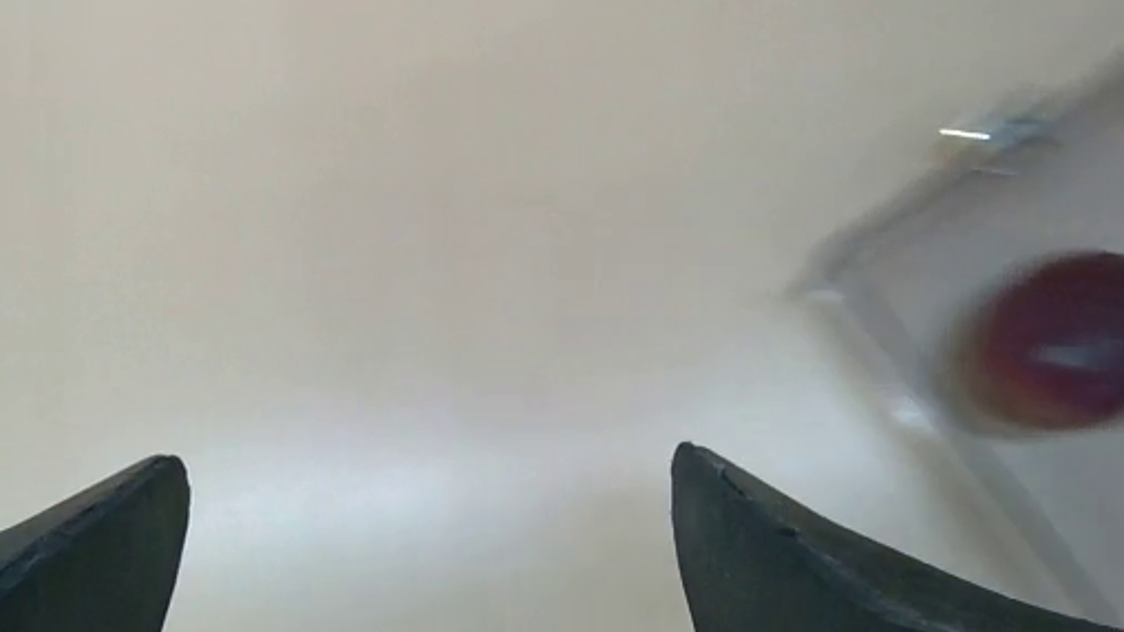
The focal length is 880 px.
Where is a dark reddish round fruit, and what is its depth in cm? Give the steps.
Position in the image: (1065, 339)
Endpoints: (1055, 259), (1055, 429)
Apparent size = 429 - 259 = 170 px
Actual size ≈ 5.3 cm
Depth = focal length · actual size / apparent size = 880 · 5.3 / 170 = 27.4 cm
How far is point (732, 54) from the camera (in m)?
0.360
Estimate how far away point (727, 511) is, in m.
0.119
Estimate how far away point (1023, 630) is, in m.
0.071
